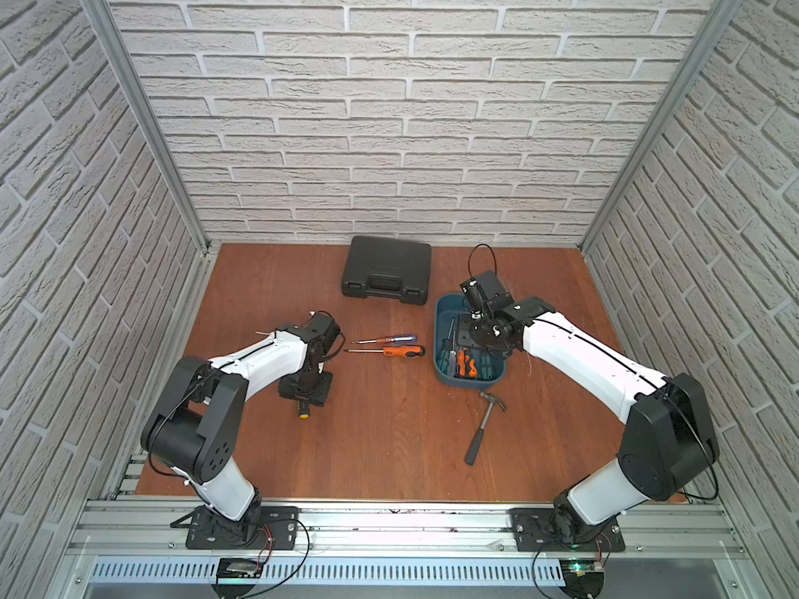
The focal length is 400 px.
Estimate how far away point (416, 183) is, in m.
1.108
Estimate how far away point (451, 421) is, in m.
0.893
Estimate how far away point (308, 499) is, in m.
0.799
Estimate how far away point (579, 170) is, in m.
1.071
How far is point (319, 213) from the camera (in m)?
1.188
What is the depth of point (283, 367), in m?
0.616
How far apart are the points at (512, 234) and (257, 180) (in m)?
0.777
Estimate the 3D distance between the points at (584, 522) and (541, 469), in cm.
19.4
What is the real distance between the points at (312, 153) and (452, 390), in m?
0.687
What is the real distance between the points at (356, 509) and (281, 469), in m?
0.173
